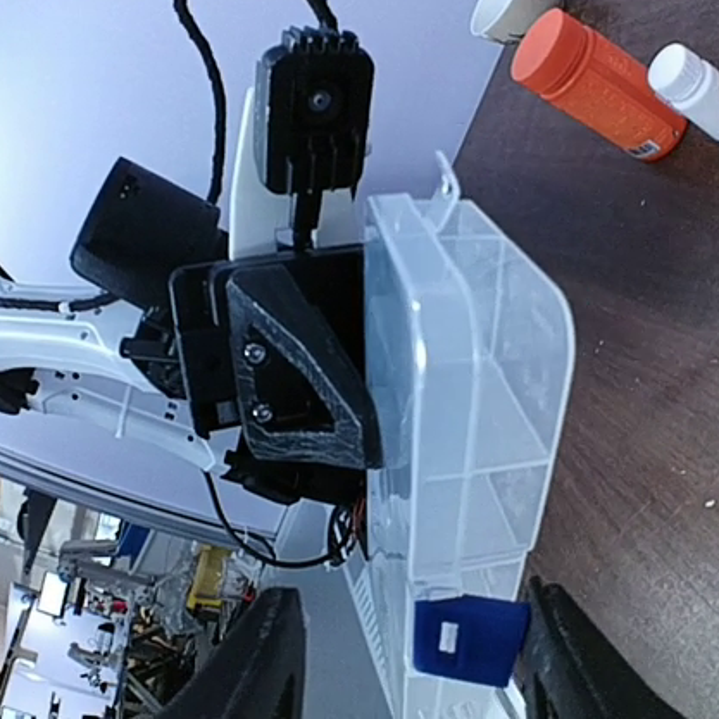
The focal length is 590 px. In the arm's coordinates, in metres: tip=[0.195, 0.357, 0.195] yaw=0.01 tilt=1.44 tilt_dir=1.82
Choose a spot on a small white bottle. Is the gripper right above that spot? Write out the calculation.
Small white bottle: at (687, 81)
Where the gripper would land: (426, 617)
Error right in the picture ≈ 0.087 m
Error up in the picture ≈ 0.240 m
Picture right, in the arm's axes = (cos(yaw), sin(yaw)) = (cos(0.01), sin(0.01)) = (1.000, 0.010)
Picture up, in the arm's axes = (-sin(yaw), cos(yaw)) = (-0.010, 1.000)
Move = error right × picture right + error up × picture up = 0.087 × (1.000, 0.010) + 0.240 × (-0.010, 1.000) = (0.085, 0.241) m
Goal = tip + move = (0.195, 0.357) + (0.085, 0.241) = (0.280, 0.598) m
Length of the move = √(0.085² + 0.241²) = 0.256 m
Lined up (within 0.02 m)? 0.256 ≥ 0.02, so no
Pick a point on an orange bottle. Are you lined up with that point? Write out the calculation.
Orange bottle: at (568, 62)
Where the gripper would land: (426, 617)
Error right in the picture ≈ 0.055 m
Error up in the picture ≈ 0.276 m
Picture right, in the arm's axes = (cos(yaw), sin(yaw)) = (cos(0.01), sin(0.01)) = (1.000, 0.010)
Picture up, in the arm's axes = (-sin(yaw), cos(yaw)) = (-0.010, 1.000)
Move = error right × picture right + error up × picture up = 0.055 × (1.000, 0.010) + 0.276 × (-0.010, 1.000) = (0.052, 0.277) m
Goal = tip + move = (0.195, 0.357) + (0.052, 0.277) = (0.247, 0.634) m
Length of the move = √(0.052² + 0.277²) = 0.282 m
Lined up (within 0.02 m)? 0.282 ≥ 0.02, so no
